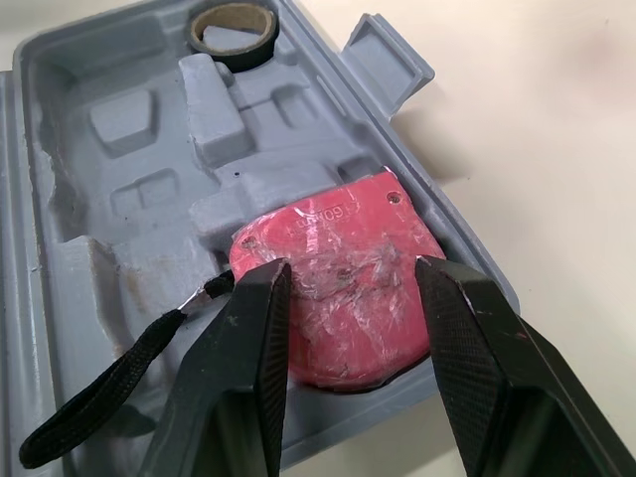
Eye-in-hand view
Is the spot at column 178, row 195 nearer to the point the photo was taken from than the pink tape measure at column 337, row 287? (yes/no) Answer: no
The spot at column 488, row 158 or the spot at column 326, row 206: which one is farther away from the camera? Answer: the spot at column 488, row 158
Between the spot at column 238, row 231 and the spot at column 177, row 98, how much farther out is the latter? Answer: 1.4 inches
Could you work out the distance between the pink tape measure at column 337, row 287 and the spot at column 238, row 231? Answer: 1.4 inches
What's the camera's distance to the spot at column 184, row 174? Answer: 5.3 inches
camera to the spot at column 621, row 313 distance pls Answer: 4.2 inches
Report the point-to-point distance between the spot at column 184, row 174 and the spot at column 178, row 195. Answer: 0.4 inches
